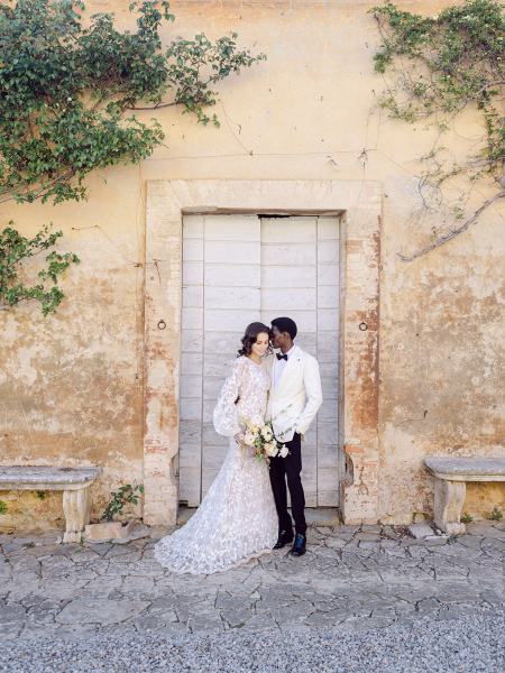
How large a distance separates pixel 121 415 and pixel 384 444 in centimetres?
239

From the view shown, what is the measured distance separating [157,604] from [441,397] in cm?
308

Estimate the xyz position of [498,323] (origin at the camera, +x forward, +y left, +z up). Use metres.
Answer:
(5.82, -2.25, 0.12)

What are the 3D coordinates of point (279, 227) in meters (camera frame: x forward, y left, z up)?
(5.95, -0.26, 1.02)

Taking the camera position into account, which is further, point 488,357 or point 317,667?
point 488,357

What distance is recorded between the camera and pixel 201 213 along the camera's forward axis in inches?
230

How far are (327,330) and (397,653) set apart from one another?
9.68 ft

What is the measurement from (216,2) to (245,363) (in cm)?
327

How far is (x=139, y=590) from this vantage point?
448 cm

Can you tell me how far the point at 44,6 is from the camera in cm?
524

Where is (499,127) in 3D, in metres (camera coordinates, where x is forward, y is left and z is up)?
(5.74, -2.23, 1.89)

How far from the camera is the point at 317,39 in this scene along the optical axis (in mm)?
5699

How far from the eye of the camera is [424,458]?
5781 millimetres

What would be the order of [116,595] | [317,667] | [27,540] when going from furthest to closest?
[27,540], [116,595], [317,667]

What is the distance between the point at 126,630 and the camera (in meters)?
3.92

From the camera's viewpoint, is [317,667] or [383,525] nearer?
[317,667]

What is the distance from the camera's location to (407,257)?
574 cm

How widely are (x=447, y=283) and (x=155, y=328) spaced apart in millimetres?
2666

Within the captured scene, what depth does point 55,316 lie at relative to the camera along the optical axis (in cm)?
574

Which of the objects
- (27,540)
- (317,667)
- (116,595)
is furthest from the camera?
(27,540)

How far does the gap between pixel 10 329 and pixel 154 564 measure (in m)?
2.46

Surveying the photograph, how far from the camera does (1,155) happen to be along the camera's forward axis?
566 cm

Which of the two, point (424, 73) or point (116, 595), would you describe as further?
point (424, 73)
